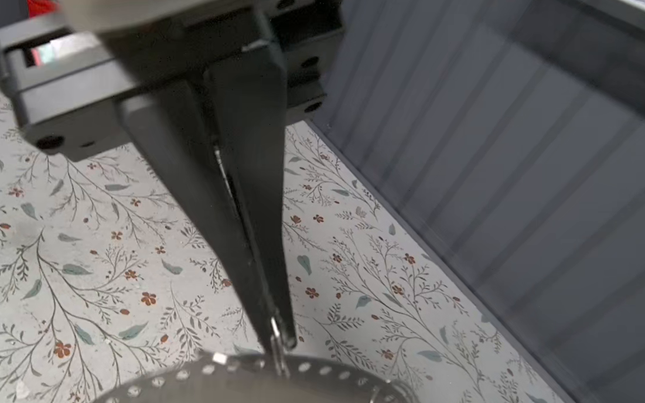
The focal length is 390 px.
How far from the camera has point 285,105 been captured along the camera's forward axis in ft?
0.35

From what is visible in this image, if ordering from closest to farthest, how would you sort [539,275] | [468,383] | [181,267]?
1. [181,267]
2. [468,383]
3. [539,275]

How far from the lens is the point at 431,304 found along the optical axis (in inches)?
22.56

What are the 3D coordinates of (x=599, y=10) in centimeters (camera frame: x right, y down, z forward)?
(29.8, -19.8, 52.8)

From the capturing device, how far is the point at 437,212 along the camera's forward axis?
69.9cm

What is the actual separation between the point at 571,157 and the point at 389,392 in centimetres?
50.4

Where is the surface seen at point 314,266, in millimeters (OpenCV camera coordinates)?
(-15, 82, 532)

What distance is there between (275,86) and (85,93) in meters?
0.05

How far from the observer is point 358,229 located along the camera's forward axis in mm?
633

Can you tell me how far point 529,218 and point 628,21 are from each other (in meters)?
0.22

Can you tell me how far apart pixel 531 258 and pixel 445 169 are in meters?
0.17

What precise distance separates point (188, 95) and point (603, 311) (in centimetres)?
59.8

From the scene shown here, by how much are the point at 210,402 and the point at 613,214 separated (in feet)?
1.80

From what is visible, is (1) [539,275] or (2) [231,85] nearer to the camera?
(2) [231,85]

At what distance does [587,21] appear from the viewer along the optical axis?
0.54m

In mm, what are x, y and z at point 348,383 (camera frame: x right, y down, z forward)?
(8, 59, 138)

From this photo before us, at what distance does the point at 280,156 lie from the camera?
0.357 ft

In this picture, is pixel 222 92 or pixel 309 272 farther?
pixel 309 272

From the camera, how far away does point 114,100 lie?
95 millimetres

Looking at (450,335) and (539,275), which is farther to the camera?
(539,275)

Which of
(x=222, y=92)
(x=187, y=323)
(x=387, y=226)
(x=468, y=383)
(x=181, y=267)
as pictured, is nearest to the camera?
(x=222, y=92)

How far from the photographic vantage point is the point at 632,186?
0.52 meters

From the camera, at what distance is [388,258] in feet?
2.00
